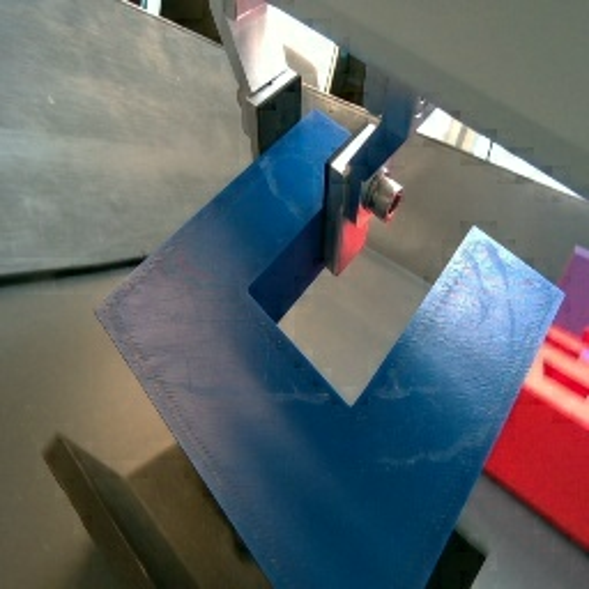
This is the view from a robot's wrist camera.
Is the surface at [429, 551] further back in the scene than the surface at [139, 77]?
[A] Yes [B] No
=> B
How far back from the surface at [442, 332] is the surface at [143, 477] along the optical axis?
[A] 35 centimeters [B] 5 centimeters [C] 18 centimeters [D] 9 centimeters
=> B
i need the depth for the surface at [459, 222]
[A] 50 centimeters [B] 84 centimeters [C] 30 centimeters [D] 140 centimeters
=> A
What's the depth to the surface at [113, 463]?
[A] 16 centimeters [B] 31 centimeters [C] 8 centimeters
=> A
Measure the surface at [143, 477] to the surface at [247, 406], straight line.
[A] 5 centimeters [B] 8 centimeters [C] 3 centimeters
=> B
